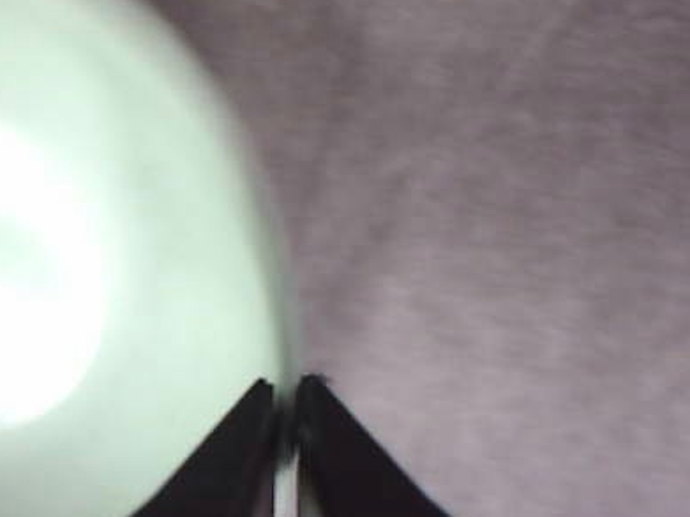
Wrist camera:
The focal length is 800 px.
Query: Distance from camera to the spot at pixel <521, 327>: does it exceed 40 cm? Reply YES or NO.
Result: NO.
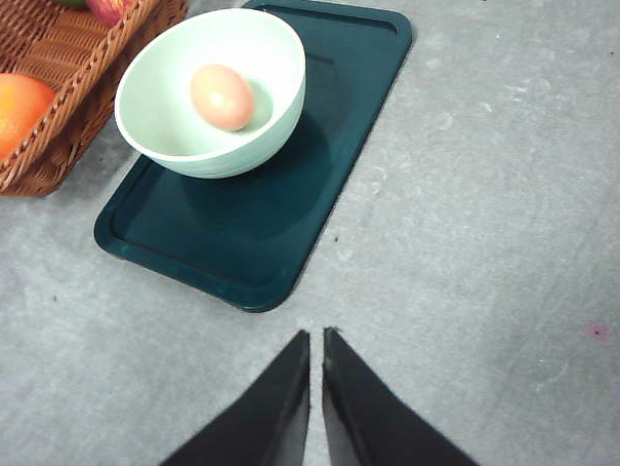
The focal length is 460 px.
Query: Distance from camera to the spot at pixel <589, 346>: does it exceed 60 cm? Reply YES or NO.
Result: NO.
